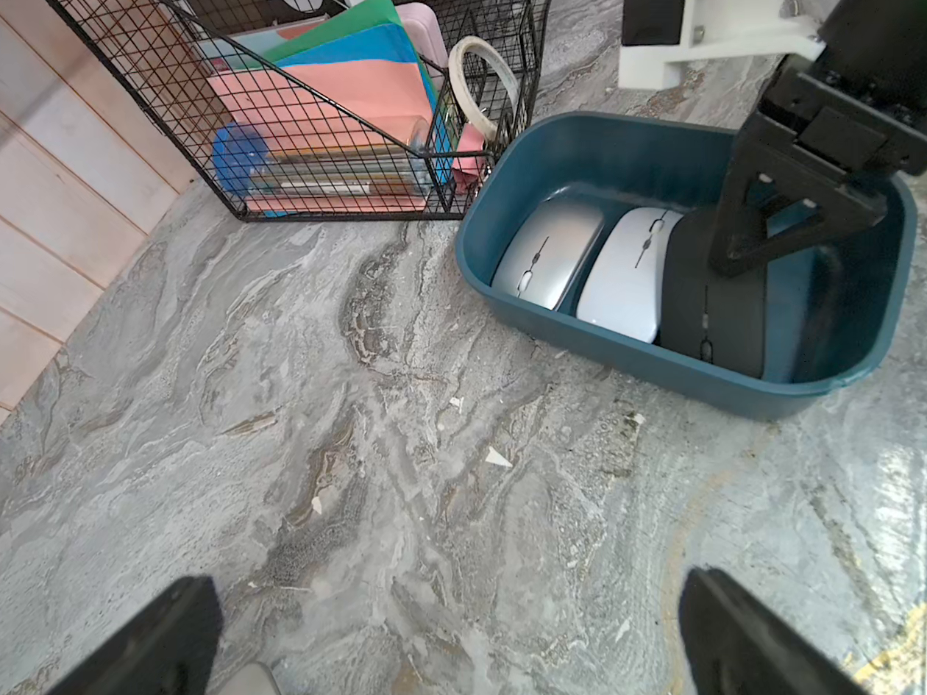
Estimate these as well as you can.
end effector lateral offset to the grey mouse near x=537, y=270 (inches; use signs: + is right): 2.5
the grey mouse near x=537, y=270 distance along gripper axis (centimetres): 26.9
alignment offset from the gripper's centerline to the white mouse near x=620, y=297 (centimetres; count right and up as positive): 11.4, -5.4
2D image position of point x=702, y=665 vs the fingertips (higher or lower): lower
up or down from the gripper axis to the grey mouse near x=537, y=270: down
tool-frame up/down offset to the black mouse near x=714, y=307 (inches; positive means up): -2.0
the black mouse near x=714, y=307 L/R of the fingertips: right
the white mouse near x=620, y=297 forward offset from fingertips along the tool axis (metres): 0.234
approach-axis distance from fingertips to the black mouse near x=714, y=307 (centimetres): 21.5
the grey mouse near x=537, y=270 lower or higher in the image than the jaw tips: higher
